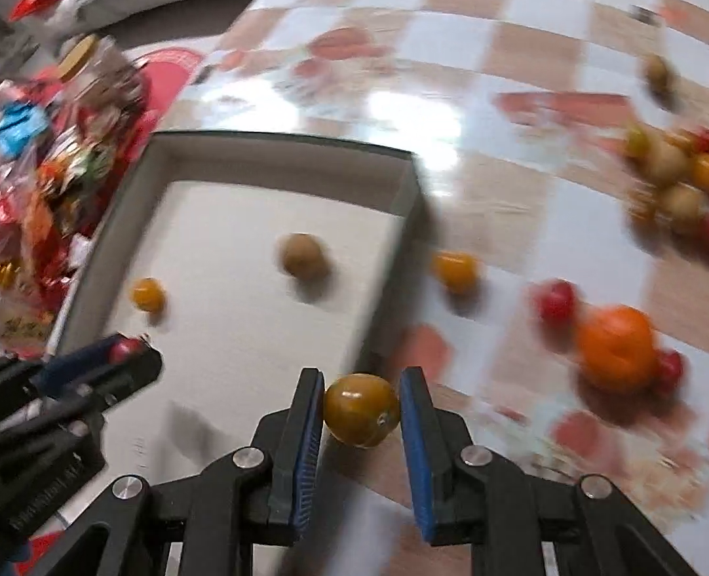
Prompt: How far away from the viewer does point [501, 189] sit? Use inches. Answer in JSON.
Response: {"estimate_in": 8.0}

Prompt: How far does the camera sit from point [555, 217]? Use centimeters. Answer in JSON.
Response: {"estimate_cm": 19.0}

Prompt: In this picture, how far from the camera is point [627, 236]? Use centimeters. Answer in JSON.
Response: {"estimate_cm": 17.5}

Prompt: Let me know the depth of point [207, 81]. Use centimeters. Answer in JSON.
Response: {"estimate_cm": 31.1}

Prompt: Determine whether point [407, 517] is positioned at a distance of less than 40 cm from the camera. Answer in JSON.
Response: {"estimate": true}

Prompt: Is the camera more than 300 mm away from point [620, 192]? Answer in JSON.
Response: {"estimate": false}

